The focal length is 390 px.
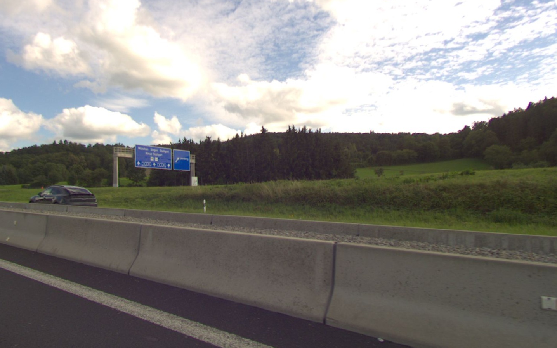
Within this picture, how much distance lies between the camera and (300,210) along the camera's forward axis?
26475 mm

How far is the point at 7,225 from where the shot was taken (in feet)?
31.0

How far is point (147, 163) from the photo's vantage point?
228 ft

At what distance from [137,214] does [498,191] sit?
62.4 ft

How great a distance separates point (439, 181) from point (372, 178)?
6740mm

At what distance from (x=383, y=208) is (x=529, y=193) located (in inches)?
281

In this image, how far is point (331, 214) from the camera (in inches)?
978

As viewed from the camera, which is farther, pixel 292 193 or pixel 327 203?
pixel 292 193

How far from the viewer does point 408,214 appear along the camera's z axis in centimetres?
2260

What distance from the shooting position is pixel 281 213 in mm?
26538

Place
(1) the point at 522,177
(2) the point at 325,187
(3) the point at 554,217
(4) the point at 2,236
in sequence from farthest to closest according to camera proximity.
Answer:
(2) the point at 325,187
(1) the point at 522,177
(3) the point at 554,217
(4) the point at 2,236

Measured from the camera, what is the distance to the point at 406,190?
80.1 feet

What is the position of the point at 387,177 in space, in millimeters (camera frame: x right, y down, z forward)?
(9050, 294, 33697)

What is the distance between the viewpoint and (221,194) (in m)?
32.0

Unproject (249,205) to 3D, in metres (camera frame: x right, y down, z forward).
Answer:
(-2.24, 2.32, 29.73)

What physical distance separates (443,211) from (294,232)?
1746 centimetres

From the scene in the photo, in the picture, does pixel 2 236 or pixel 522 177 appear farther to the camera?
pixel 522 177

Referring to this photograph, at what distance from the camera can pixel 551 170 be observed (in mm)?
26487

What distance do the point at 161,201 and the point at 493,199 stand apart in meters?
26.7

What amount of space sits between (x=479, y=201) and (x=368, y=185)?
6.58 metres

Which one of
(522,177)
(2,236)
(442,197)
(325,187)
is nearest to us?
(2,236)

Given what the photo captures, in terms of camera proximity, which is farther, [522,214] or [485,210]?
[485,210]

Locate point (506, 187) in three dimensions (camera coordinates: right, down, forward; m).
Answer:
(11.96, 0.70, 21.90)
